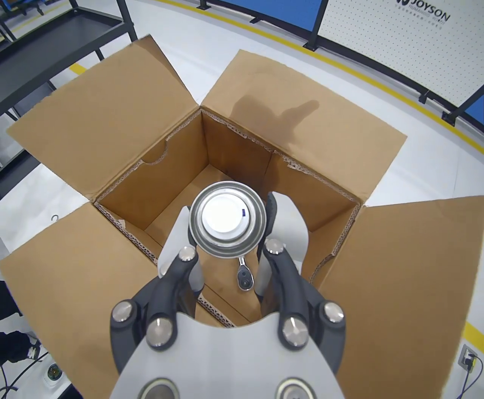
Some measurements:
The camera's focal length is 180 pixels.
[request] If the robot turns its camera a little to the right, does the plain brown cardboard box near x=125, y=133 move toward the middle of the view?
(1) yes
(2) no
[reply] 2
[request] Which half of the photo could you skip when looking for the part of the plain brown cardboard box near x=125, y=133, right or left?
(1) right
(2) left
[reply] 1
